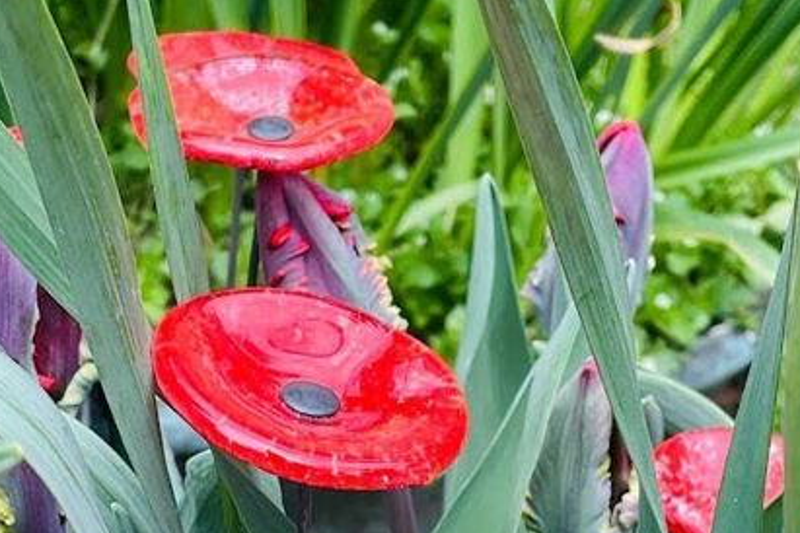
camera range to the tulip bud at (582, 489) (m) = 0.929
distance camera to the round red glass dish at (310, 390) (m) = 0.778
the point at (55, 370) depth (from camera) (m) = 0.890
the round red glass dish at (310, 390) ↔ the tulip bud at (582, 489) distance (m) = 0.178
the point at (559, 183) camera range (m) = 0.761
the point at (115, 323) depth value (m) = 0.761
the point at (238, 419) camera depth (m) = 0.739
